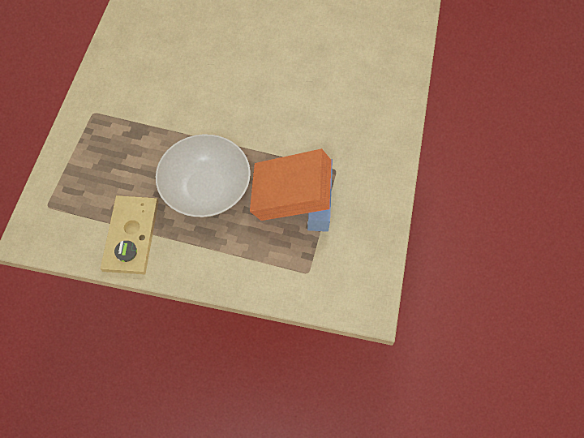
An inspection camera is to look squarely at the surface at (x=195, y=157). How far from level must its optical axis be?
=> approx. 52 degrees
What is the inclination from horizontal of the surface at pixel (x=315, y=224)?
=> approx. 89 degrees
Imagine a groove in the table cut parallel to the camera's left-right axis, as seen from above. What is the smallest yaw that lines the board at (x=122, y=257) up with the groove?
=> approx. 86 degrees
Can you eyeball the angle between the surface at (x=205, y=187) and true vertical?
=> approx. 90 degrees
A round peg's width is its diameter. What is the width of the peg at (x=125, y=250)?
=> approx. 4 centimeters
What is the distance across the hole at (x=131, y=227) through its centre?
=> approx. 3 centimeters
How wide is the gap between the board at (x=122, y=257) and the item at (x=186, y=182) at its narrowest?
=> approx. 2 centimeters
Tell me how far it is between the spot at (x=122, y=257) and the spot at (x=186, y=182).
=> approx. 19 centimeters
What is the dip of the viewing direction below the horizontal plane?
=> approx. 65 degrees
